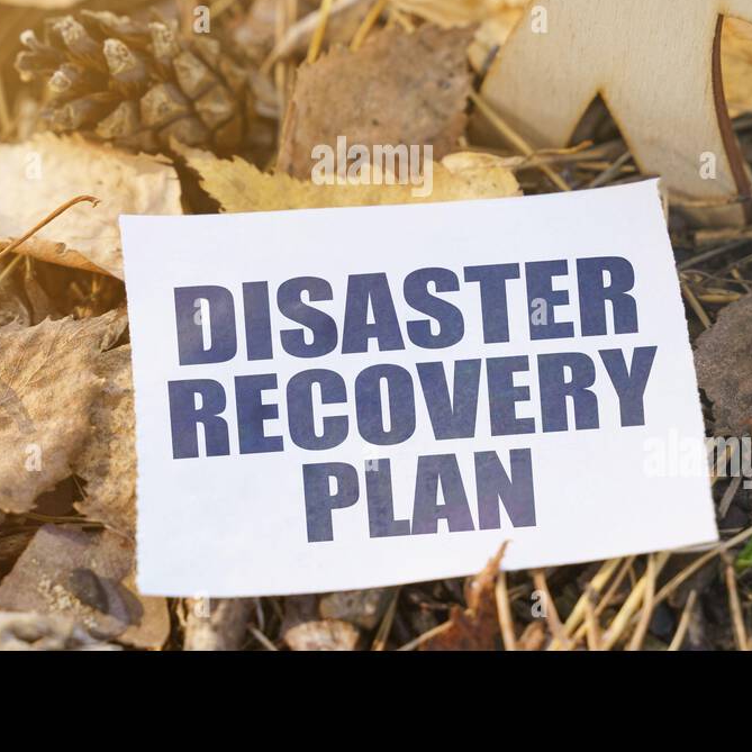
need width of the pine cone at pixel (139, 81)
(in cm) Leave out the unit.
2.3
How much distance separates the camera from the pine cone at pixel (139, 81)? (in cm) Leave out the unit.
25.9
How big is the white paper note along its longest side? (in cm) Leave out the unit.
9.1
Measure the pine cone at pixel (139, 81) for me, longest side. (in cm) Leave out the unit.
4.3
